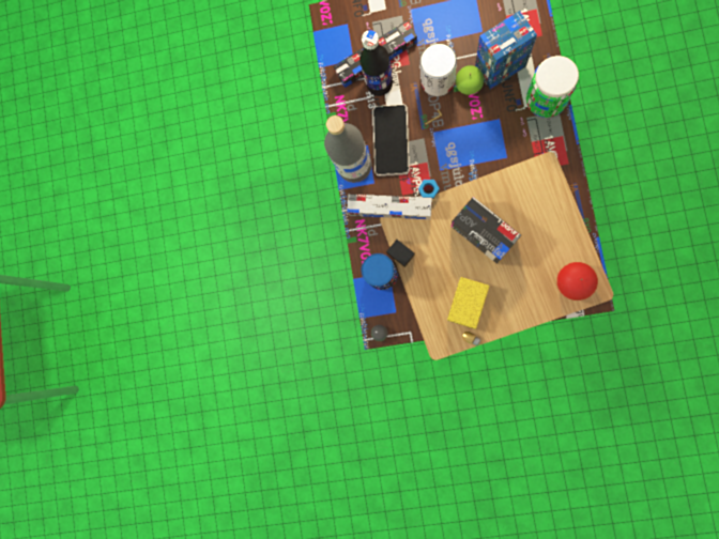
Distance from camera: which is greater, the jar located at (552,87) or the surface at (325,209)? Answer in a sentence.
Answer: Comparing the jar located at (552,87) with the surface at (325,209), the object at greater depth is the surface at (325,209).
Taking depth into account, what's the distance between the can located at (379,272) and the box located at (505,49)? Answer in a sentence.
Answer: A straight line from the can located at (379,272) to the box located at (505,49) would be 1.6 feet long.
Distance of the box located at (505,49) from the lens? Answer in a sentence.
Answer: Measured from the camera, the box located at (505,49) is 4.3 feet away.
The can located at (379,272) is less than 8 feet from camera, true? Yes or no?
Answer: Yes
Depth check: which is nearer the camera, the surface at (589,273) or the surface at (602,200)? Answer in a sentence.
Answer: Of the surface at (589,273) and the surface at (602,200), the one in front from the camera's view is the surface at (589,273).
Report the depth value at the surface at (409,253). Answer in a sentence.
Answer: The distance between the camera and the surface at (409,253) comes out to 4.7 feet.
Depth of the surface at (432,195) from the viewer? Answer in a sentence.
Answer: The depth at the surface at (432,195) is 4.7 feet.
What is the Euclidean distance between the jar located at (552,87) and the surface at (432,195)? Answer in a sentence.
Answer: Going straight from the jar located at (552,87) to the surface at (432,195) covers 1.0 feet.
